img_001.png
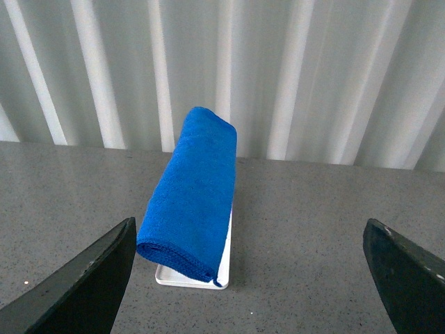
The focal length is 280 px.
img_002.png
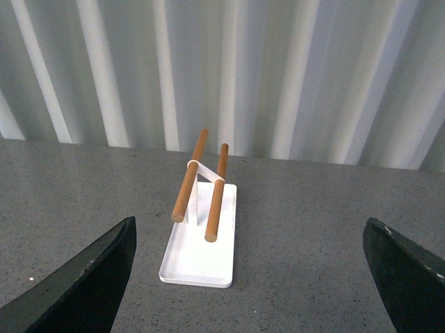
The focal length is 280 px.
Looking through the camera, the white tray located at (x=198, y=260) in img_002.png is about 43 cm away.
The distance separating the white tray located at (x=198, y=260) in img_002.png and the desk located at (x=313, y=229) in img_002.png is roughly 22 cm.
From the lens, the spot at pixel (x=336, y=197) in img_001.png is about 59 cm away.
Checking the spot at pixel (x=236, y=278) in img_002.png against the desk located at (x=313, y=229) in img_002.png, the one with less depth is the spot at pixel (x=236, y=278) in img_002.png.
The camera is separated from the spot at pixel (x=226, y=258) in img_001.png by 44 cm.
